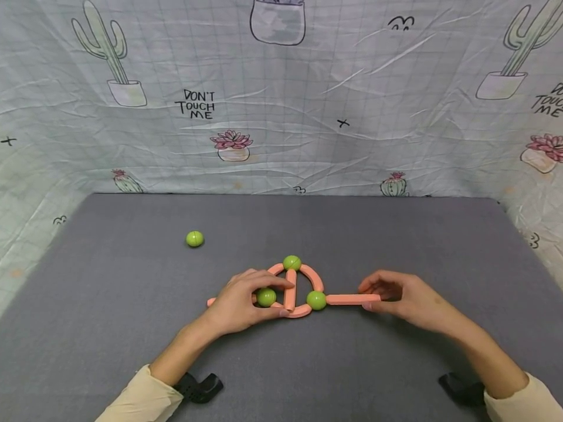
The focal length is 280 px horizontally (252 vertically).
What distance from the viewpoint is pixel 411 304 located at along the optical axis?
1.306 feet

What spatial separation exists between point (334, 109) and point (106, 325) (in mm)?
576

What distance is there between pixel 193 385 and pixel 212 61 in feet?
1.731

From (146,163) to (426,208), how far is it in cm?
65.8

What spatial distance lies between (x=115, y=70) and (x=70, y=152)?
0.249 metres

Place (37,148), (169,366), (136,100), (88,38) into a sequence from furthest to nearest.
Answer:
(37,148) > (136,100) > (88,38) > (169,366)

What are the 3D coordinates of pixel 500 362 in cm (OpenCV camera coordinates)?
(25.1, 19.2, 32.8)

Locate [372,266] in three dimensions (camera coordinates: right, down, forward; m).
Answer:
(0.177, 0.120, 0.547)

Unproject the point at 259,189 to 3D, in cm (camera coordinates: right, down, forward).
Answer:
(-5.3, -5.9, 66.7)

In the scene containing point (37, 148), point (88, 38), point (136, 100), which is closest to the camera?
point (88, 38)

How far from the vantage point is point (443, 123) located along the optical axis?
21.41 inches

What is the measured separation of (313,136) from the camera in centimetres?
54.8

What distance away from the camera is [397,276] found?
0.434 metres

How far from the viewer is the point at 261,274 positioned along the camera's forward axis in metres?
0.461

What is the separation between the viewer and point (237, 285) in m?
0.425

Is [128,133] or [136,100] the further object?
[128,133]

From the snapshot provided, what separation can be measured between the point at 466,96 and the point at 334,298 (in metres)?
0.448

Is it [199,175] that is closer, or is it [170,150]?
[170,150]

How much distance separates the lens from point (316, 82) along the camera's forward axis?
1.477 feet

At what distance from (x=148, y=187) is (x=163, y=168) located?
0.283 feet

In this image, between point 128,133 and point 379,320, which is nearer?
point 379,320

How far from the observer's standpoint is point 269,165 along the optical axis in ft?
2.002

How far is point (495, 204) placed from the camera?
68.7 centimetres
